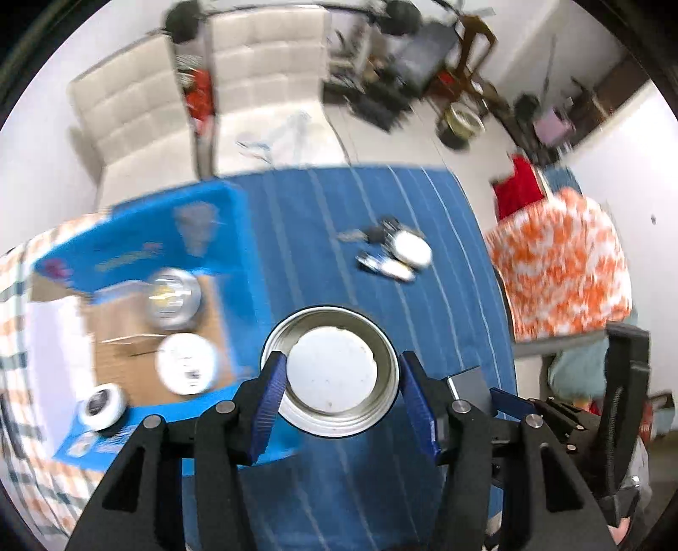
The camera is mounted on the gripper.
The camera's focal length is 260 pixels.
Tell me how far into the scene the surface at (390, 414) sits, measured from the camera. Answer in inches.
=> 11.9 inches
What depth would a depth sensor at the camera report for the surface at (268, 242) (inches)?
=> 12.9 inches
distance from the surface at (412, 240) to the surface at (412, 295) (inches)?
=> 3.0 inches
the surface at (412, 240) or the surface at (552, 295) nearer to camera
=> The surface at (412, 240)
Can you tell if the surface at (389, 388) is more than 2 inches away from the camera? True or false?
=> True
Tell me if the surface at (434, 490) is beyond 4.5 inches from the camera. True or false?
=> True
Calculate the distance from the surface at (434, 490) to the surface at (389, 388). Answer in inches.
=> 13.0 inches
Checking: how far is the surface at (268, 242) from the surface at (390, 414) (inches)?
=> 10.8 inches
